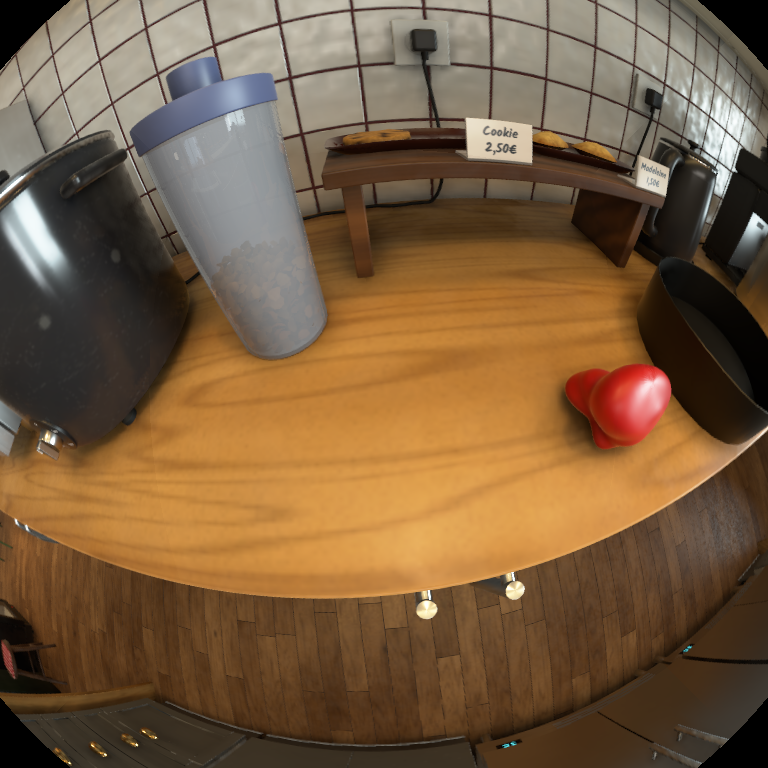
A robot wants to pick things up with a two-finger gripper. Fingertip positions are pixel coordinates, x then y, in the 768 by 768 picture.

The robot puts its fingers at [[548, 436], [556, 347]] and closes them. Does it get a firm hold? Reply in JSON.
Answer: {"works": false, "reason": "misses"}

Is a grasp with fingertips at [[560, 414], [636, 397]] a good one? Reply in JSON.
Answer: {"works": false, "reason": "finger_hits_object"}

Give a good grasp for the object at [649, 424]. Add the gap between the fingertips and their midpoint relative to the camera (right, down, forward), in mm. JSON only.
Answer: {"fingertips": [[619, 362], [623, 458]], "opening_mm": 82, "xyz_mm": [169, 16, 164]}

